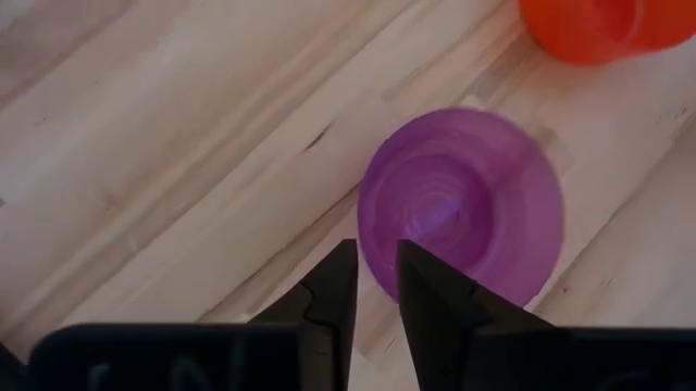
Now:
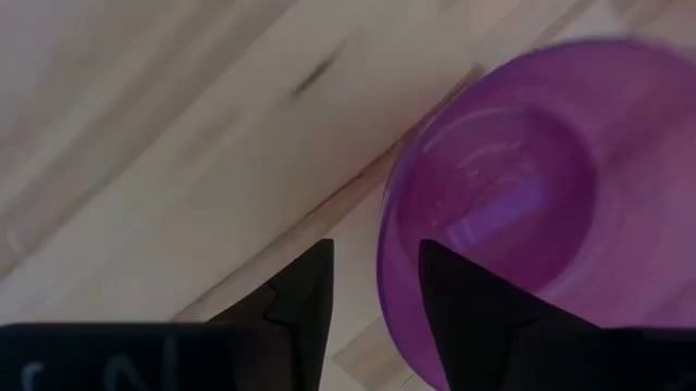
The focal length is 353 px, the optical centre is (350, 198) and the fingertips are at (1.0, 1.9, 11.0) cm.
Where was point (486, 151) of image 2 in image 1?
[423, 179]
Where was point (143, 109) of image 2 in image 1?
[221, 159]
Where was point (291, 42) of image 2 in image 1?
[305, 121]
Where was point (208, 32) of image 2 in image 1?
[260, 116]
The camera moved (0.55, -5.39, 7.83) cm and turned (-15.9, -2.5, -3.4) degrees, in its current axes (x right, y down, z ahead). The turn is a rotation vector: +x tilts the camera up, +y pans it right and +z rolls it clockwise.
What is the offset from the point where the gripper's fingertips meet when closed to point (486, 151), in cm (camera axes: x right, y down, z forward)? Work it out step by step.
Match in image 1: (423, 179)
Lens distortion: small
Without the rotation = (423, 179) rotated by (15.9, 2.5, 3.4) degrees = (448, 81)
Disparity in y = 81 - 151 = -70 px
Pixels from centre = 81 - 198 = -117 px
Depth = (focal length * move down - pixels from centre * move ahead) / disparity = (353 * (-5.39) - (-117) * 7.83) / (-70) = (-1902.67 - (-916.11)) / (-70) = -986.56 / (-70) = 14.1 cm
Right of the camera = (x - centre x) * depth / focal length = (486 - 350) * 14.1 / 353 = 5.4 cm
Down from the camera = (y - centre y) * depth / focal length = (151 - 198) * 14.1 / 353 = -1.9 cm
From the fingertips = (right, down, depth) - fingertips = (5.4, -1.9, 14.1) - (1.0, 1.9, 11.0) = (4.4, -3.8, 3.1) cm
Would the fingertips close on that exact spot? no
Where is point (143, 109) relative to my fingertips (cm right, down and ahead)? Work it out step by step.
Match in image 1: (221, 159)
Lens distortion: small
Without the rotation = (221, 159) rotated by (15.9, 2.5, 3.4) degrees = (235, 48)
Disparity in x = 235 - 143 = 92 px
Pixels from centre = 235 - 350 = -115 px
Depth = (focal length * move right - pixels from centre * move ahead) / disparity = (353 * 0.55 - (-115) * 7.83) / 92 = (194.15 - (-900.45)) / 92 = 1094.6 / 92 = 11.9 cm
Right of the camera = (x - centre x) * depth / focal length = (143 - 350) * 11.9 / 353 = -7.0 cm
Down from the camera = (y - centre y) * depth / focal length = (109 - 198) * 11.9 / 353 = -3.0 cm
From the fingertips = (right, down, depth) - fingertips = (-7.0, -3.0, 11.9) - (1.0, 1.9, 11.0) = (-8.0, -4.9, 0.9) cm
Would the fingertips close on that exact spot? no
